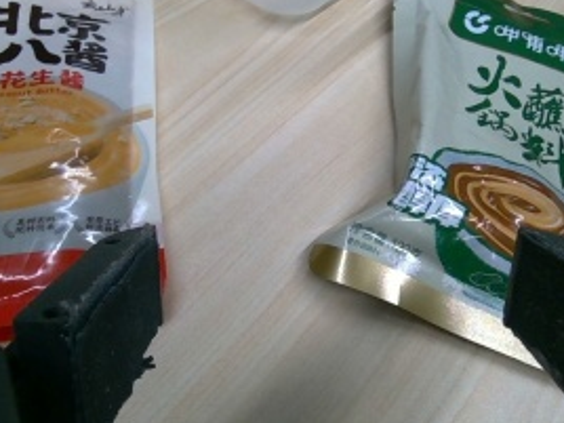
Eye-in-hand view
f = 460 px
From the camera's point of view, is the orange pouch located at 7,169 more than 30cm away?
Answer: Nope
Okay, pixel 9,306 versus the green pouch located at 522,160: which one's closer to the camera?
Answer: pixel 9,306
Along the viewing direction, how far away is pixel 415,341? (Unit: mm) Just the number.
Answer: 145
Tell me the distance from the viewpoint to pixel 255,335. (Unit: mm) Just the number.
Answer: 143
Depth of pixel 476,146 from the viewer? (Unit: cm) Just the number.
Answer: 16.3
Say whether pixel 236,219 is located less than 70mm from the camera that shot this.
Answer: Nope
